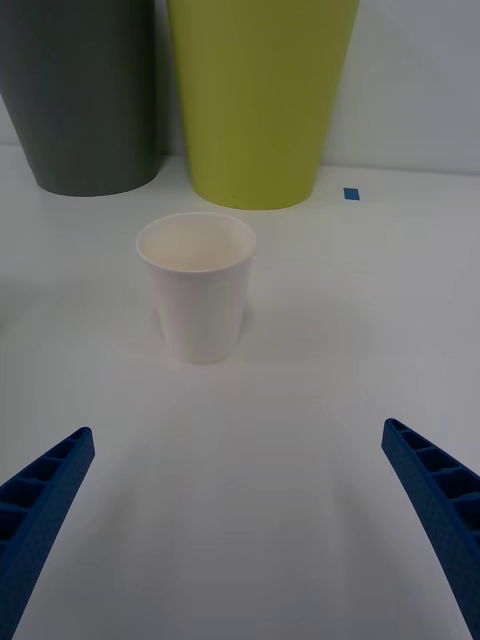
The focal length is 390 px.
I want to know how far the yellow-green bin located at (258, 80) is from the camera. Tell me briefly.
Approximately 0.361 m.
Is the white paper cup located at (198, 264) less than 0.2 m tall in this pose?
Yes
